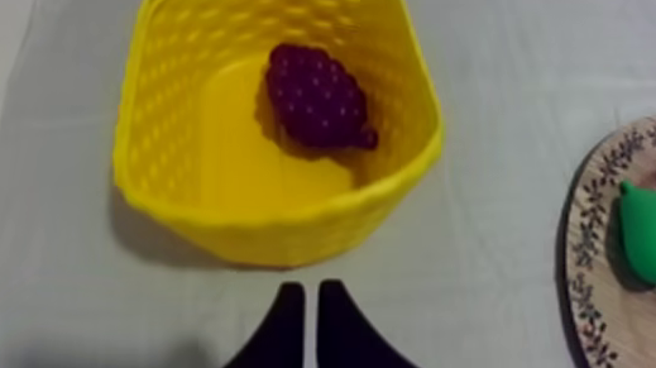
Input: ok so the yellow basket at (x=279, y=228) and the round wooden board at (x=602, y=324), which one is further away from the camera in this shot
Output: The round wooden board.
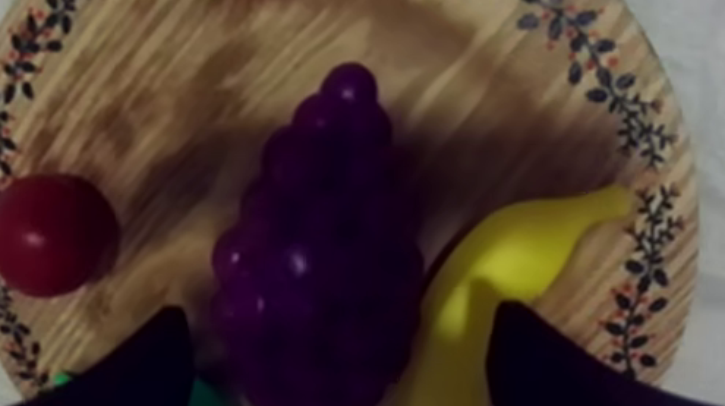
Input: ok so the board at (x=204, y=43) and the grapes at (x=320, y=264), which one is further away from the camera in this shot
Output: The board.
